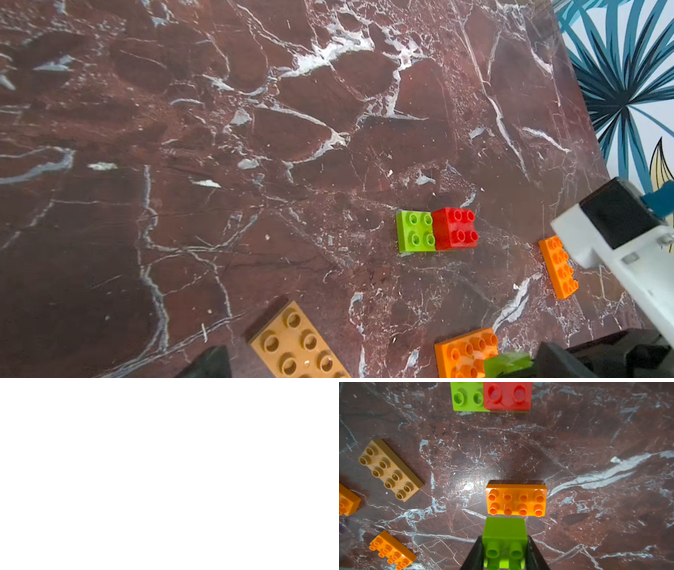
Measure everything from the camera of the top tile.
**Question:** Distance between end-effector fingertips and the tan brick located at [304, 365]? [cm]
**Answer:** 11.4 centimeters

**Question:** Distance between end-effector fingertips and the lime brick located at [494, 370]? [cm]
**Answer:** 16.7 centimeters

